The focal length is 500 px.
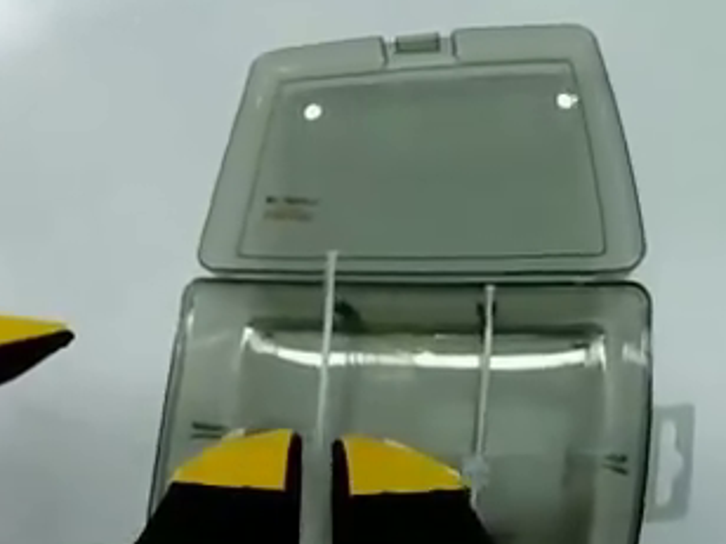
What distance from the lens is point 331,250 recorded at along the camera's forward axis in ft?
0.61

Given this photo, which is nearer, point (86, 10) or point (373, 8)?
point (373, 8)

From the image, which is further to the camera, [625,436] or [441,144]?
[441,144]

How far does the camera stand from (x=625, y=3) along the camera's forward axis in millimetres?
219

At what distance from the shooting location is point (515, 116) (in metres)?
0.19

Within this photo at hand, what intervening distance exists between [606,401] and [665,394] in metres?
0.03

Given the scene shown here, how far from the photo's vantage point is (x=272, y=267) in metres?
0.19

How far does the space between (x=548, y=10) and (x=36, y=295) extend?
0.34 metres

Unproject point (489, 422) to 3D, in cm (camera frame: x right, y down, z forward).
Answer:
(4.8, 5.7, 17.9)

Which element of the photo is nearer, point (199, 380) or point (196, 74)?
point (199, 380)

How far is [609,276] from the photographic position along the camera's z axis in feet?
0.48

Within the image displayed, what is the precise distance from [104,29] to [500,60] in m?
0.31

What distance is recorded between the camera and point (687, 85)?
0.646 feet

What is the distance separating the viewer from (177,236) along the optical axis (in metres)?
0.24

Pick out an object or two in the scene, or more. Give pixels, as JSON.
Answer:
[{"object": "clear divider", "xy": [331, 330]}]

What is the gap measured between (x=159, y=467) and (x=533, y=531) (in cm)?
13.8

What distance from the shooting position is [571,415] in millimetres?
172

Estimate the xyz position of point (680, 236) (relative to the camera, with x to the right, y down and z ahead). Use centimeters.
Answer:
(13.5, -1.1, 18.1)
